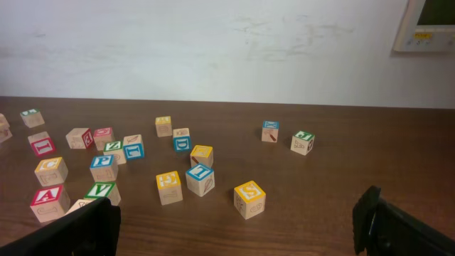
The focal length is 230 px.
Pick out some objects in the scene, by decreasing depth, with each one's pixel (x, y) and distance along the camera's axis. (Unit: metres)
1. wooden alphabet block: [33, 117], 0.519 m
2. white framed device: [426, 25], 0.515 m
3. wooden alphabet block: [163, 124], 0.476 m
4. wooden alphabet block: [270, 129], 0.455 m
5. wooden alphabet block: [77, 138], 0.434 m
6. wooden alphabet block: [101, 136], 0.433 m
7. wooden alphabet block: [181, 137], 0.429 m
8. wooden alphabet block: [41, 144], 0.423 m
9. wooden alphabet block: [302, 142], 0.421 m
10. wooden alphabet block: [133, 146], 0.408 m
11. wooden alphabet block: [115, 148], 0.394 m
12. wooden alphabet block: [200, 154], 0.378 m
13. wooden alphabet block: [103, 168], 0.354 m
14. wooden alphabet block: [52, 171], 0.350 m
15. wooden alphabet block: [200, 178], 0.324 m
16. wooden alphabet block: [168, 184], 0.316 m
17. wooden alphabet block: [249, 198], 0.292 m
18. wooden alphabet block: [51, 203], 0.291 m

